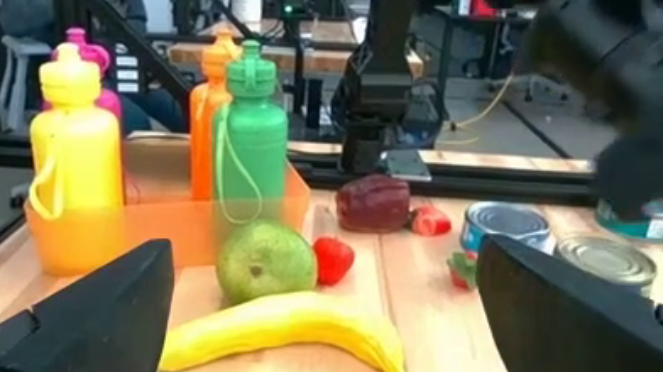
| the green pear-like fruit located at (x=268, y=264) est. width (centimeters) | 7.6 |
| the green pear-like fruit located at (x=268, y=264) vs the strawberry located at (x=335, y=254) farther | strawberry |
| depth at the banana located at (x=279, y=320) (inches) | 15.6 |
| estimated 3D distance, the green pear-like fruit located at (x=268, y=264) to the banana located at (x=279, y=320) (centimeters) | 4.5 |
